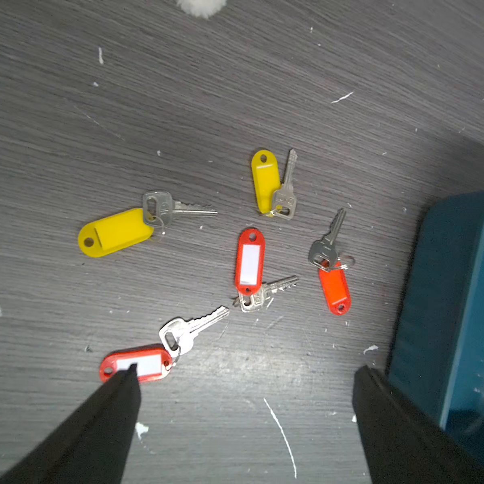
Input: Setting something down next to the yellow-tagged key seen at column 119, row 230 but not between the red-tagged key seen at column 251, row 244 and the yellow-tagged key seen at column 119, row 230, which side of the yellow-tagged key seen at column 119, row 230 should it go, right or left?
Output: Left
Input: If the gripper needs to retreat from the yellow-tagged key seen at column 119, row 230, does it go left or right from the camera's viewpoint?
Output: Right
